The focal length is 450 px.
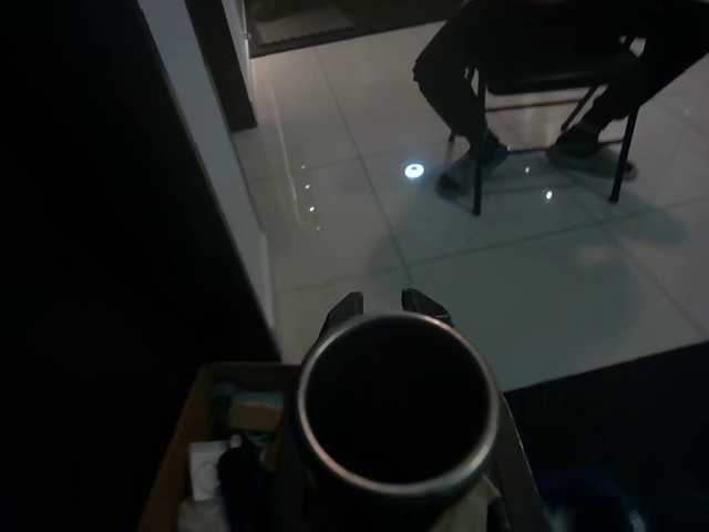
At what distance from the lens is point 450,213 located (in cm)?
100.9

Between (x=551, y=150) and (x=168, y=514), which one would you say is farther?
(x=551, y=150)

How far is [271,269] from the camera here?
888 mm

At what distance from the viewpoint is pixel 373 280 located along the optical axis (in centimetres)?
89.7

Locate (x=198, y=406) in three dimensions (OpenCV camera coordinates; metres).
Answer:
(-0.201, 0.176, 0.567)

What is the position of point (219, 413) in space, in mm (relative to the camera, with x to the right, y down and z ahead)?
(-181, 193, 589)

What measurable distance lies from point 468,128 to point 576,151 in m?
0.312

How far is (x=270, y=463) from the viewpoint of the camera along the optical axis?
515 mm

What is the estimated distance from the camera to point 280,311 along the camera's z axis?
0.858 metres

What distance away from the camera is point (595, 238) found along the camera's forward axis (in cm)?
93.6

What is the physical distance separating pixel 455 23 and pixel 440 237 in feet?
1.357

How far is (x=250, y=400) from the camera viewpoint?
1.934 feet

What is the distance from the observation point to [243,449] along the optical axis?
52.6cm

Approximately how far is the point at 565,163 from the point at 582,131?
8.2 centimetres

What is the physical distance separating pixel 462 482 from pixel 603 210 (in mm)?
1079

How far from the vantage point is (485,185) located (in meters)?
1.059

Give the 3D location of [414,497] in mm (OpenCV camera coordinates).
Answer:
(8, 30, 59)

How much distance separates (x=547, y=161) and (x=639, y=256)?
0.328 meters

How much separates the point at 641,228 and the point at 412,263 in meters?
0.502

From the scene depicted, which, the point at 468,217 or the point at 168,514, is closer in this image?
the point at 168,514
